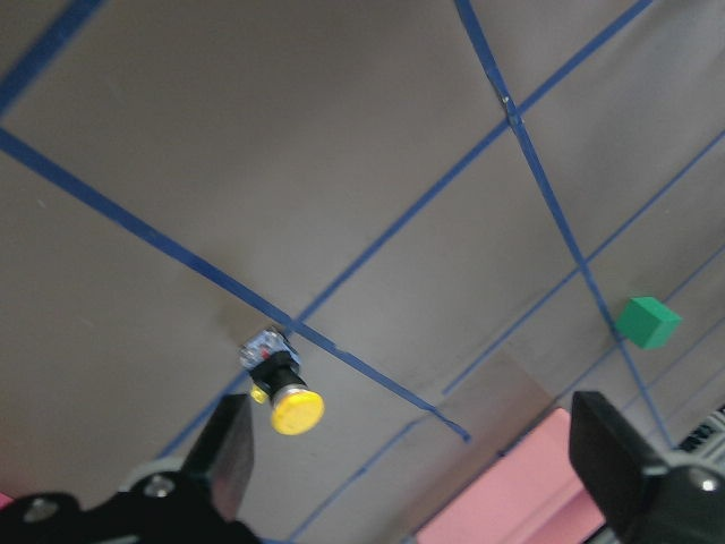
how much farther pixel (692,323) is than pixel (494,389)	0.19 meters
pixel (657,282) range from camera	0.69 meters
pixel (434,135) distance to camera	0.38 meters
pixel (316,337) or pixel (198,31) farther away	pixel (316,337)
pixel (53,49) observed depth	0.25 meters
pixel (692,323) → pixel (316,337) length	0.68 meters
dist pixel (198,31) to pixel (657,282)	0.64 meters
